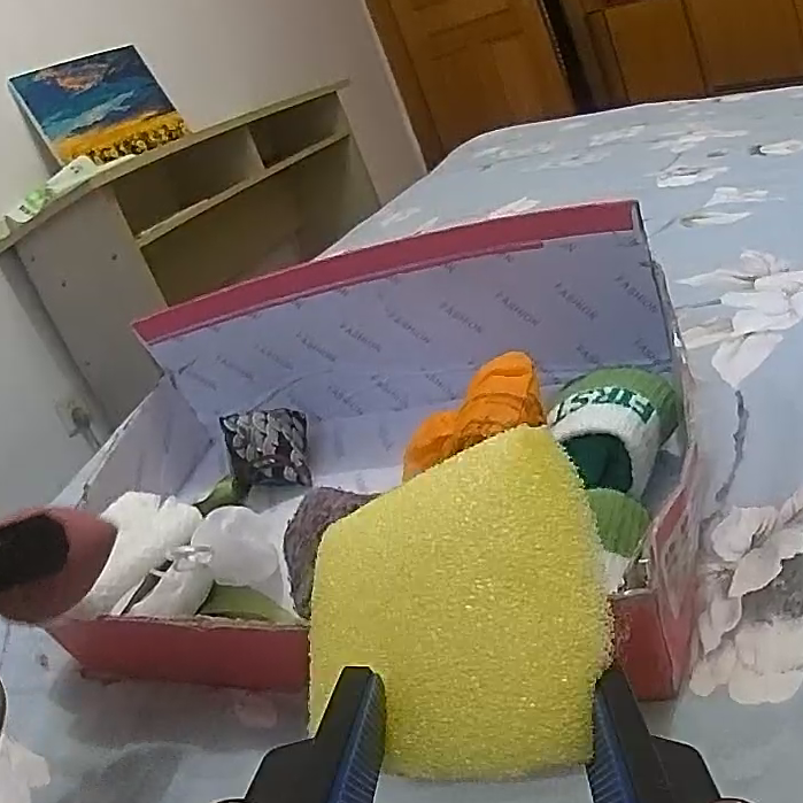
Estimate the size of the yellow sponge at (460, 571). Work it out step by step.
True span ≈ 6.1 cm
Edges: (460, 454), (460, 778)
Apparent span = 778 − 454 = 324 px
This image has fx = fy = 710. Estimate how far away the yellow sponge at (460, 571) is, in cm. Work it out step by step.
Distance = focal length × true span / apparent span = 710 × 6.1 / 324 = 13.4 cm
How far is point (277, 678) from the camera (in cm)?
23.9
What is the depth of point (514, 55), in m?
2.741
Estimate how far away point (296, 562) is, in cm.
24.2
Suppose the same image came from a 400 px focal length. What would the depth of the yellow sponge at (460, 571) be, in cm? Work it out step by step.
Distance = focal length × true span / apparent span = 400 × 6.1 / 324 = 7.5 cm
